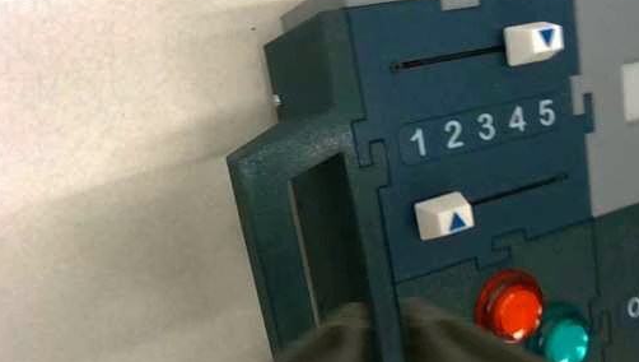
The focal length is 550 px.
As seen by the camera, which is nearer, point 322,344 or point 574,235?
point 322,344

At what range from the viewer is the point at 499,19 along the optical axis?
0.207 m

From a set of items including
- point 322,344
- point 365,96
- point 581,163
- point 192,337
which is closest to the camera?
point 322,344

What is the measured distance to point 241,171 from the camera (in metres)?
0.183

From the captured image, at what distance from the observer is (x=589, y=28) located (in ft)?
0.732

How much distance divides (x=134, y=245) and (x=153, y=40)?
0.091m

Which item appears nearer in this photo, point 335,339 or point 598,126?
point 335,339

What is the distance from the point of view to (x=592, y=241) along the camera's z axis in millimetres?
233

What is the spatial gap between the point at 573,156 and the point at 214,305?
17.7cm

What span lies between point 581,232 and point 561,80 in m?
0.065

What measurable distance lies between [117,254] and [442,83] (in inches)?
6.28

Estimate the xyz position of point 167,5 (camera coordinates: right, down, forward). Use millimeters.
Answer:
(-66, -76, 251)

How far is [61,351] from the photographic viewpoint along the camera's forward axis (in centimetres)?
24.5

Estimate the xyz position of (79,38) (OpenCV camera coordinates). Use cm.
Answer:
(-9.9, -5.9, 23.9)

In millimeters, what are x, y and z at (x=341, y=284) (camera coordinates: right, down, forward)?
(9, 42, 220)

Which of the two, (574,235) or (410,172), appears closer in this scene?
(410,172)

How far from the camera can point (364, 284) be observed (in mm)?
201

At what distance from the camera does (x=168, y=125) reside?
0.255 meters

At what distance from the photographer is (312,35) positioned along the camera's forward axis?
0.196 meters

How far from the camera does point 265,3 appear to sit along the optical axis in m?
0.266

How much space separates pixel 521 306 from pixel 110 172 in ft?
0.601

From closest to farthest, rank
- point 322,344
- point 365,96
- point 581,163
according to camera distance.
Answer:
point 322,344 → point 365,96 → point 581,163

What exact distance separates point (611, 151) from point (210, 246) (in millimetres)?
186
